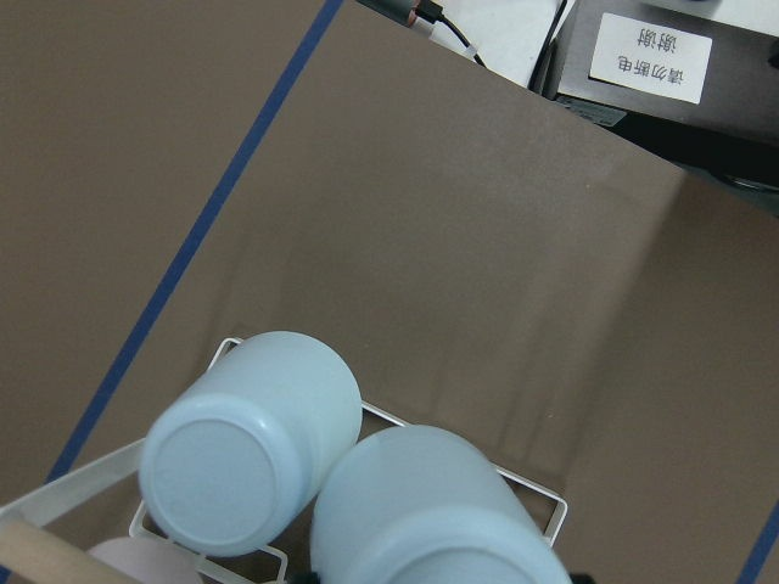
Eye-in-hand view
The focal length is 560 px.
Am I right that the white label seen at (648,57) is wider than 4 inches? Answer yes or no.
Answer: No.
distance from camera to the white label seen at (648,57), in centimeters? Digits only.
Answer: 40
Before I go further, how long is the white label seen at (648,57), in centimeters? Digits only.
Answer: 8
